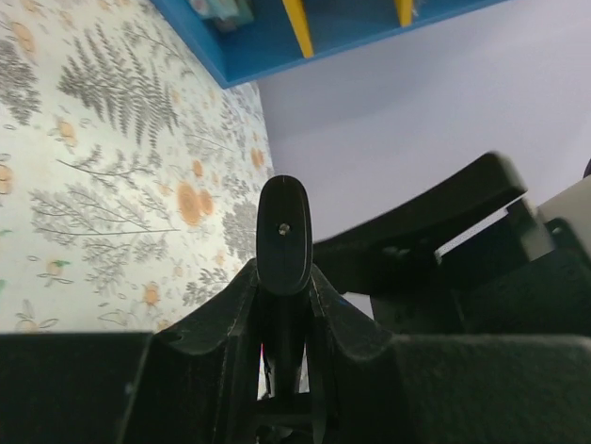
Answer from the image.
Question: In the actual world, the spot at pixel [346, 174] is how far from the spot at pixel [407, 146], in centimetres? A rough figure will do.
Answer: 13 cm

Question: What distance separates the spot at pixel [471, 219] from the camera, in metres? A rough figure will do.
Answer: 0.15 m

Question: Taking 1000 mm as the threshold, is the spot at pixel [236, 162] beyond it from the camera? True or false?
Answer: false

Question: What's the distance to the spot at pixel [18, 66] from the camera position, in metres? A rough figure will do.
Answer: 0.21 m

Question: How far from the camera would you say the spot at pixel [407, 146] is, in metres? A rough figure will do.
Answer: 0.74 m

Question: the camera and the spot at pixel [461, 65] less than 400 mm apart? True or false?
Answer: false

